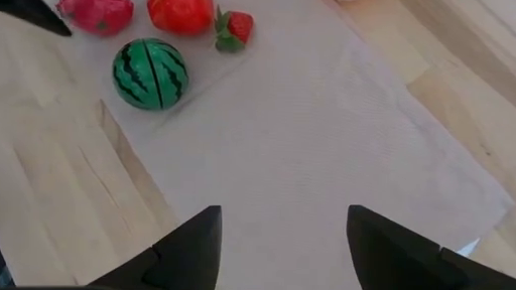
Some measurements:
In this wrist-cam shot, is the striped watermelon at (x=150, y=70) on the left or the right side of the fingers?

Left.

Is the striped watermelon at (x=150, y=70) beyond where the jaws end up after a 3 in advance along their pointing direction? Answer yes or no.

Yes.

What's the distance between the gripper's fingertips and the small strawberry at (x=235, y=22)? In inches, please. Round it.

9 in.

